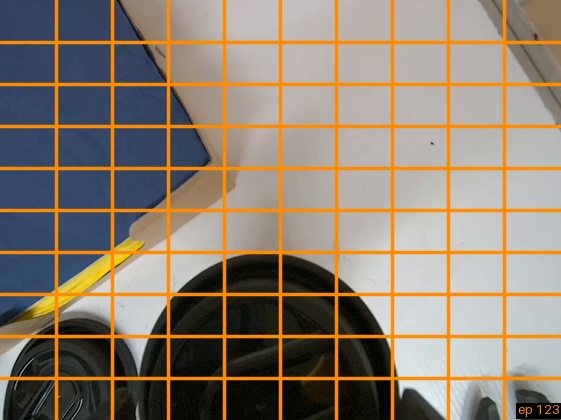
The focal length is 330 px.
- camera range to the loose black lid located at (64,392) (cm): 20.5
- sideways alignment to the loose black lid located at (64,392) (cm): 12.6 left
